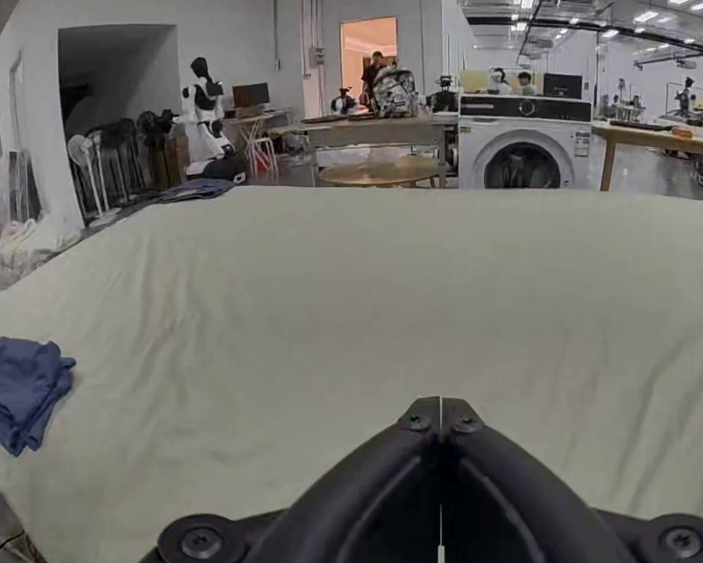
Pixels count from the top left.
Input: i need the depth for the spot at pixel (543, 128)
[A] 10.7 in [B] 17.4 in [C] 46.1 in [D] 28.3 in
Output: [C] 46.1 in
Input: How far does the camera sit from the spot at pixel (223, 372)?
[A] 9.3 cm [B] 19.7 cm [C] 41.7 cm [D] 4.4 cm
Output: [C] 41.7 cm
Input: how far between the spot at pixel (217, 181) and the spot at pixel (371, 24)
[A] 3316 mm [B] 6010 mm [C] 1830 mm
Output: [B] 6010 mm
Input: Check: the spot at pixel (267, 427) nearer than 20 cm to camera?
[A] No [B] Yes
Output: [A] No
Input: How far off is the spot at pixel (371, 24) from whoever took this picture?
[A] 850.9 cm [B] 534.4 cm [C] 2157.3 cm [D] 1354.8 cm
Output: [B] 534.4 cm
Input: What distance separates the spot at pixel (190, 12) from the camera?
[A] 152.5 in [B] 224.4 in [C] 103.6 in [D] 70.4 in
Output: [A] 152.5 in
